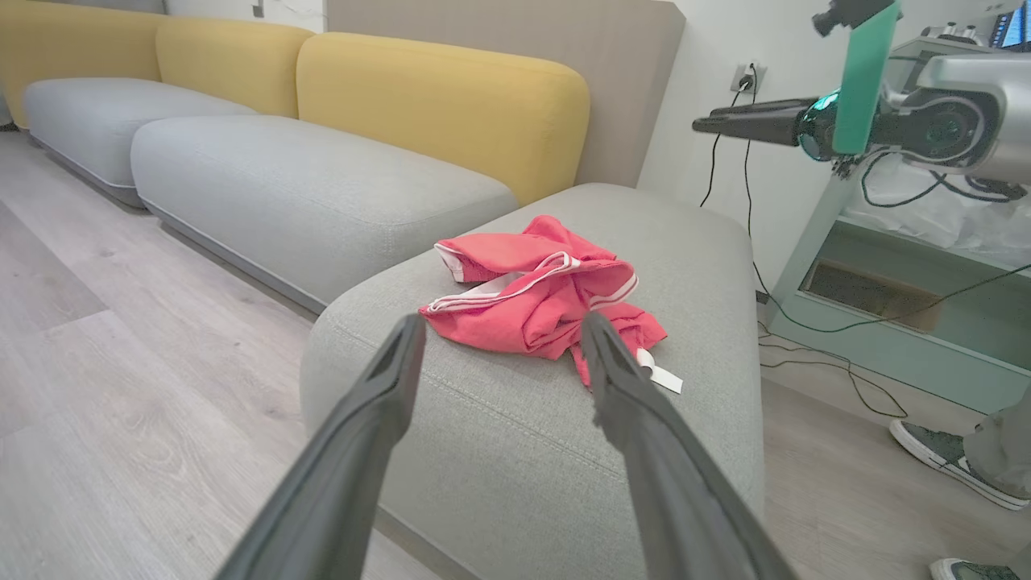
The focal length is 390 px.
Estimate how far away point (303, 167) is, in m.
0.914
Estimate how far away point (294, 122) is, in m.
1.306
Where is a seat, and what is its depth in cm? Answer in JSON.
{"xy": [499, 427], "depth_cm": 38.7}
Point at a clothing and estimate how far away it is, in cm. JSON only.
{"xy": [523, 297], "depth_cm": 41.0}
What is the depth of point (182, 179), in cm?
103.7
